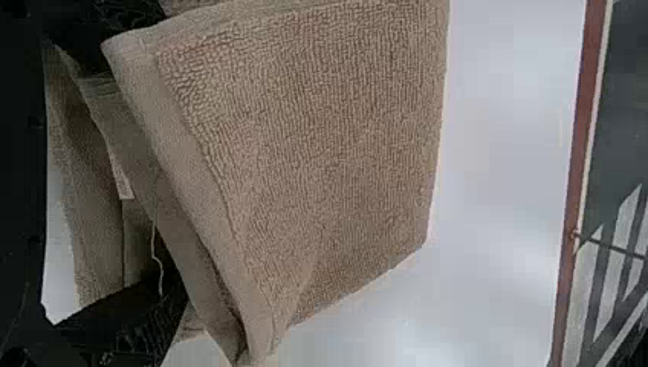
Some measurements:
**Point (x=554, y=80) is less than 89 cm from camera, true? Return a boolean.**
True

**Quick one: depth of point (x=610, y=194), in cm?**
About 312.5 cm

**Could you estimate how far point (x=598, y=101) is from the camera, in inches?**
About 96.6 in

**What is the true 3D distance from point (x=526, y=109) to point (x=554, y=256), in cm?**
About 28.6 cm

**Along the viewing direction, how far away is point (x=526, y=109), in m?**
About 0.348 m

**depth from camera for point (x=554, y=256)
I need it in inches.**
About 19.9 in

